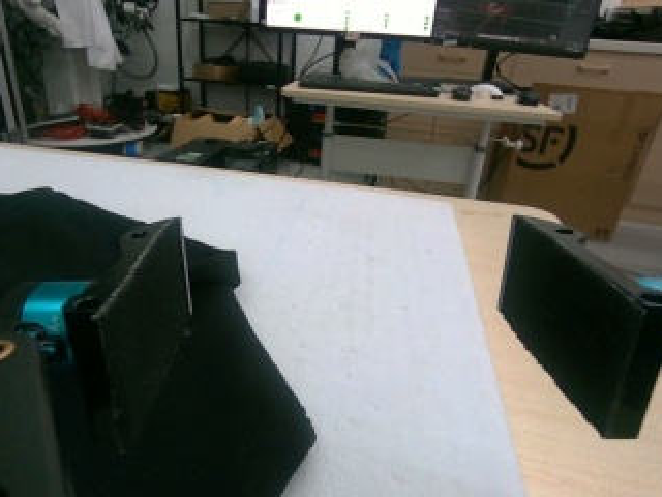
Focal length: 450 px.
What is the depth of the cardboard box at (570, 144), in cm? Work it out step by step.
Actual size ≈ 52.4 cm
Opposite edges: (526, 127), (640, 171)
Size in pixels = √((640 - 526)² + (171 - 127)²) = 122 px
Distance from the camera = focal length · actual size / size in pixels = 450 · 52.4 / 122 = 193.3 cm
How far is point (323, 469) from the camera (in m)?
0.152
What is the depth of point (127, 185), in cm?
39.2
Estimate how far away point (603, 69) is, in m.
2.039
